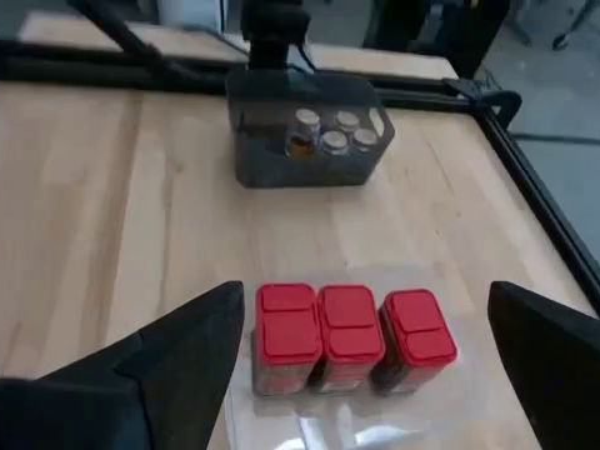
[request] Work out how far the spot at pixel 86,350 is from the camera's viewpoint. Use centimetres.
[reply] ~35.5 centimetres
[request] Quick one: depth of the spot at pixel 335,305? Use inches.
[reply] ~12.6 inches
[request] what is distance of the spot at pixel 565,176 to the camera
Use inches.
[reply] ~80.4 inches
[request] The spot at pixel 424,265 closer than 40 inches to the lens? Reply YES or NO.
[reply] YES
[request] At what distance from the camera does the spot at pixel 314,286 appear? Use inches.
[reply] ~16.9 inches
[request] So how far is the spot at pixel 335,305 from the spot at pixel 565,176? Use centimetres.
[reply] ~222.5 centimetres
